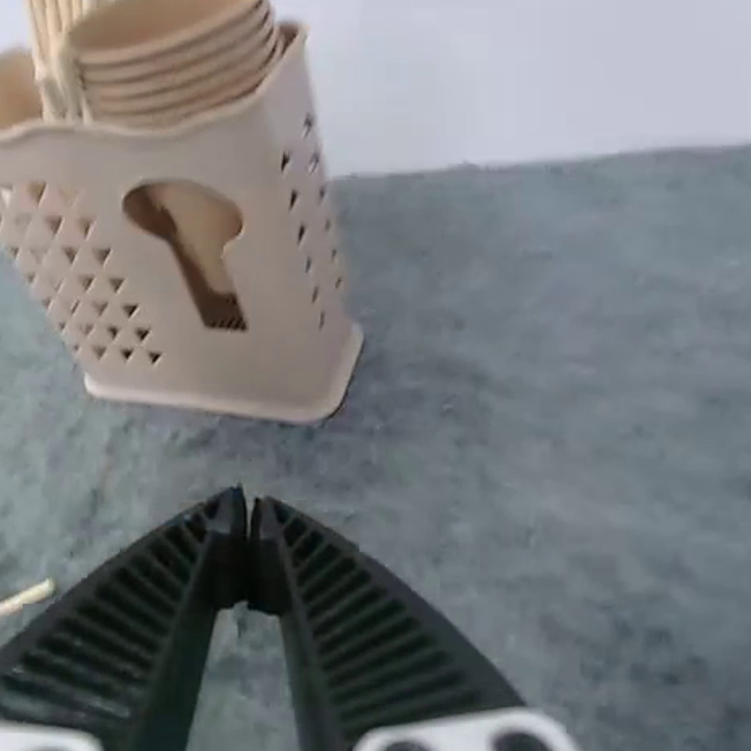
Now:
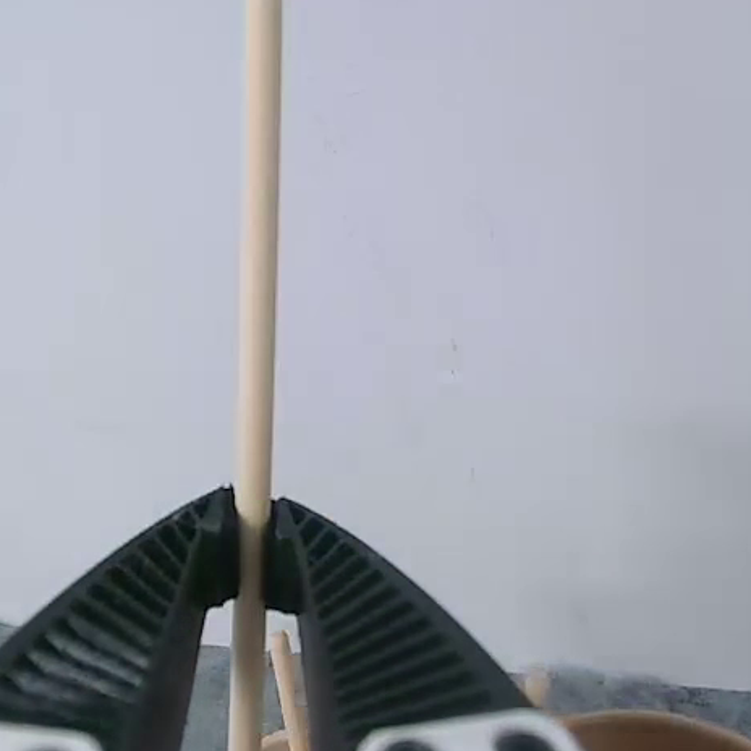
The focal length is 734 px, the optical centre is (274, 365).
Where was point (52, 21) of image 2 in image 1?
out of view
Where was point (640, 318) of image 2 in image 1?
out of view
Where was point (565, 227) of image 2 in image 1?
out of view
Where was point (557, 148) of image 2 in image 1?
out of view
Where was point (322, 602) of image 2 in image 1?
on the gripper
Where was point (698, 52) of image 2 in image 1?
out of view
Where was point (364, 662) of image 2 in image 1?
on the gripper
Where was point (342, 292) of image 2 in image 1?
out of view
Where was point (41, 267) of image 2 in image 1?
out of view
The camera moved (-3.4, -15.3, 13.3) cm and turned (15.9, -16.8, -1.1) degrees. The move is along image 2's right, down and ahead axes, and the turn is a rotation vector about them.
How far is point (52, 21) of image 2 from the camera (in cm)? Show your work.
Match in image 1: out of view, so can't triangulate
Depth by eye: about 30.2 cm
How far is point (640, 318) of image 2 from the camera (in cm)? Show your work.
Match in image 1: out of view, so can't triangulate
Depth by eye: about 27.8 cm
